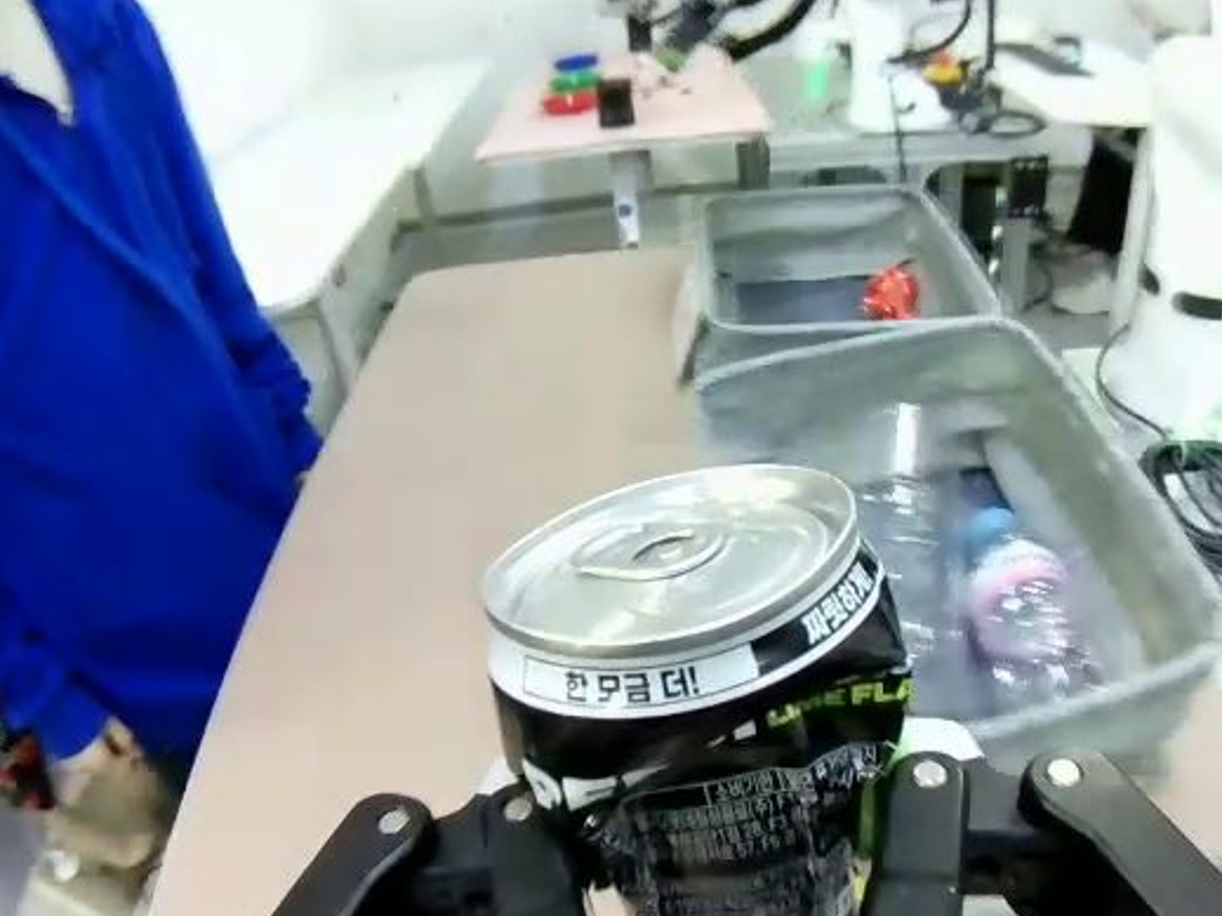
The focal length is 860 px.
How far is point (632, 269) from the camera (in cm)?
86.9
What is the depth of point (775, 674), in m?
0.098
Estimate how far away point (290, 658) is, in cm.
48.2
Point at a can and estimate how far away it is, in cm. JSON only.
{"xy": [702, 665], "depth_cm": 9.7}
